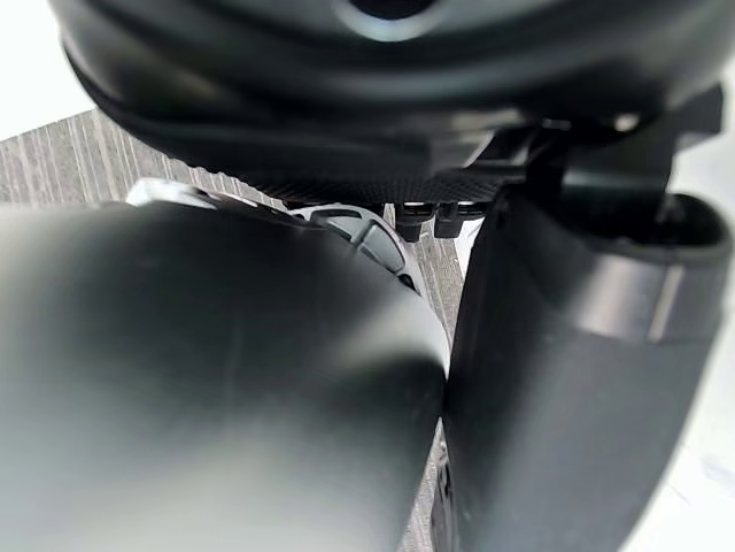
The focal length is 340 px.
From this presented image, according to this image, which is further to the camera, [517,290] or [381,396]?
[381,396]

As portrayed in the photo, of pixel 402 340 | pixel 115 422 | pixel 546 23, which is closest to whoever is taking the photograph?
pixel 546 23

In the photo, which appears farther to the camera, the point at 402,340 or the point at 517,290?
the point at 402,340

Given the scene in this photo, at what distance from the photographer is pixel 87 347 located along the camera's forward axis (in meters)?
0.063

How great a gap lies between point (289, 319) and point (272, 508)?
0.041 meters

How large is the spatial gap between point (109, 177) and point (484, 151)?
792mm

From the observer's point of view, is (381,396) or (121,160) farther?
(121,160)

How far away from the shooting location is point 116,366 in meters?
0.063

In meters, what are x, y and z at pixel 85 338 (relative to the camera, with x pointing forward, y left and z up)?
(0.064, 0.056, -0.009)

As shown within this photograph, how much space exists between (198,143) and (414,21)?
3.7 centimetres

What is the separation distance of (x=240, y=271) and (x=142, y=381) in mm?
30

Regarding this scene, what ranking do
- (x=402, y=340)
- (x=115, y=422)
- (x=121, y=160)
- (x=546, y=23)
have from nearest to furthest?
(x=546, y=23)
(x=115, y=422)
(x=402, y=340)
(x=121, y=160)

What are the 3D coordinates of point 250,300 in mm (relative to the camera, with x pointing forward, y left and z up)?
(83, 32, -2)

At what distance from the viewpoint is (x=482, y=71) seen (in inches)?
1.61

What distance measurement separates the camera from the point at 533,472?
0.167ft

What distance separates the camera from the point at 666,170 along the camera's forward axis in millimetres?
44

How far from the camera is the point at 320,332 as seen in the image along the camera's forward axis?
80 mm

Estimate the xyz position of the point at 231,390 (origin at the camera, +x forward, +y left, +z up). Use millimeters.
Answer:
(72, 32, -20)

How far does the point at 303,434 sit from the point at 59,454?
0.041 meters

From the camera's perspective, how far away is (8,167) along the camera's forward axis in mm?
635

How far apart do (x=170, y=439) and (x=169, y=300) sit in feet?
0.095

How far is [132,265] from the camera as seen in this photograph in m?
0.074

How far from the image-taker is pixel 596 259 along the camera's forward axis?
0.040 m
